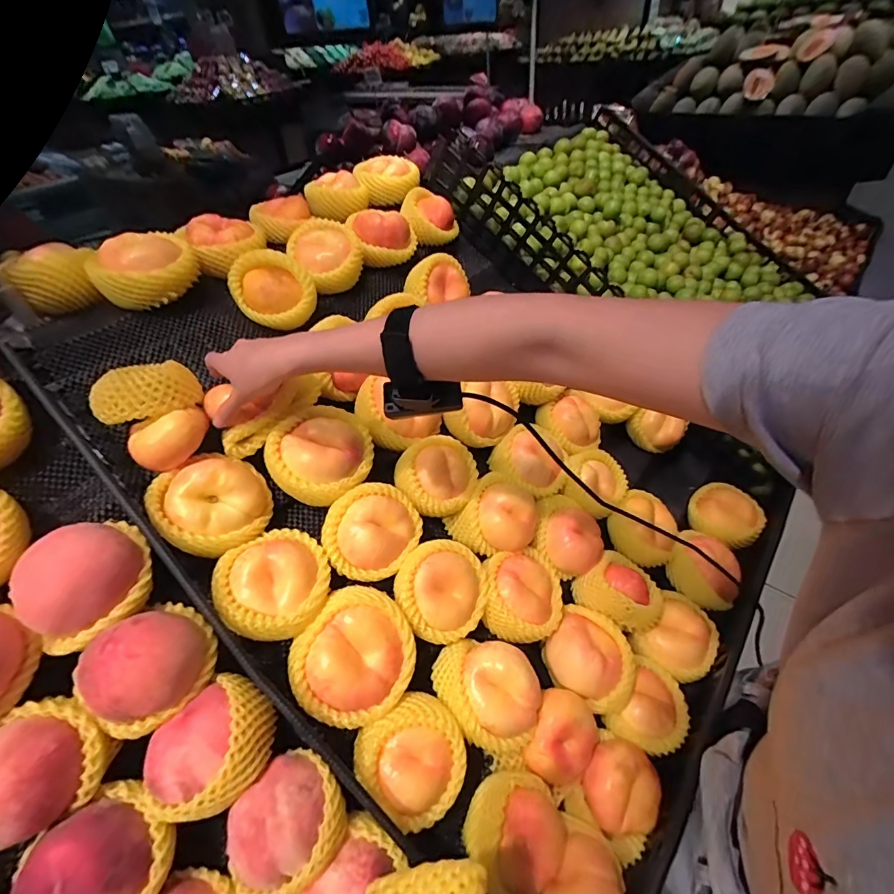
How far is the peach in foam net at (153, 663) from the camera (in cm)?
35.1
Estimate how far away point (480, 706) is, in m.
0.41
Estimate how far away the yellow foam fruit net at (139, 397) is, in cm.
40.7
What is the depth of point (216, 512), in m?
0.40
